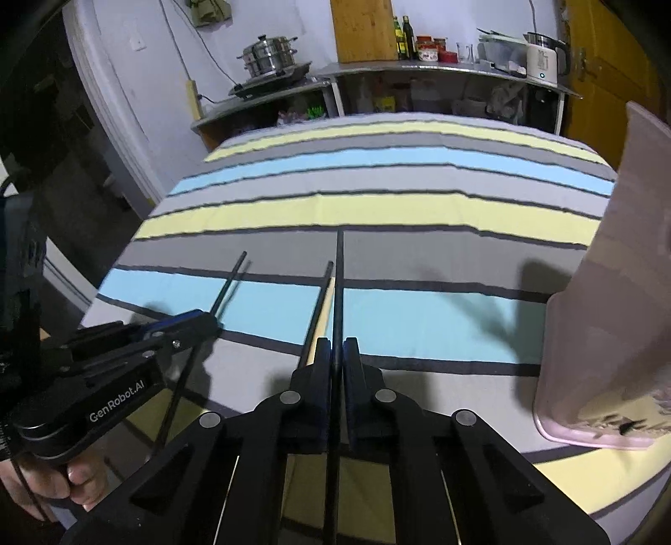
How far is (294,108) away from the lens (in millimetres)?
977

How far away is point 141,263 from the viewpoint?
258 mm

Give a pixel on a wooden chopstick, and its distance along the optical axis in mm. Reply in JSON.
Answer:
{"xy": [322, 318], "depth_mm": 161}

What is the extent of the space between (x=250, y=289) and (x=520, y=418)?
7.86 inches

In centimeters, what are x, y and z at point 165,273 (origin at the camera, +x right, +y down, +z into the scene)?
(-17.6, -0.7, 23.1)

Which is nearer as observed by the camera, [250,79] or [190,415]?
[190,415]

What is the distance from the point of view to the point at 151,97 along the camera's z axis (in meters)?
0.714

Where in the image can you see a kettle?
(543, 63)

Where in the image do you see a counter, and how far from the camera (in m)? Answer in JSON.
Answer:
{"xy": [419, 68], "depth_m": 0.686}

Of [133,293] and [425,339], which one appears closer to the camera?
[425,339]

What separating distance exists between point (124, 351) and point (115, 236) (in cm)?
294.1

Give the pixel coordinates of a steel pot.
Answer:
(268, 55)

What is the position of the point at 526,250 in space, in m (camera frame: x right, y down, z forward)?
(0.146, -0.023, 0.154)

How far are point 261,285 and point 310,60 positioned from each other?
1490 mm

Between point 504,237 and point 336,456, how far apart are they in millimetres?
186

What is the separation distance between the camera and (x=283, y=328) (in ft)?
0.538

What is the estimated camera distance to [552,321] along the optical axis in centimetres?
11.6

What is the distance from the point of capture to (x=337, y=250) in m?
0.192

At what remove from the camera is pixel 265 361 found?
15.2 centimetres

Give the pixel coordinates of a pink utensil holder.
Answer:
(609,318)

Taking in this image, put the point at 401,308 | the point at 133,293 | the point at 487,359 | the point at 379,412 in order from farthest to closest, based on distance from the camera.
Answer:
the point at 133,293 > the point at 401,308 > the point at 487,359 > the point at 379,412

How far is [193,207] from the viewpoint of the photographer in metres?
0.304
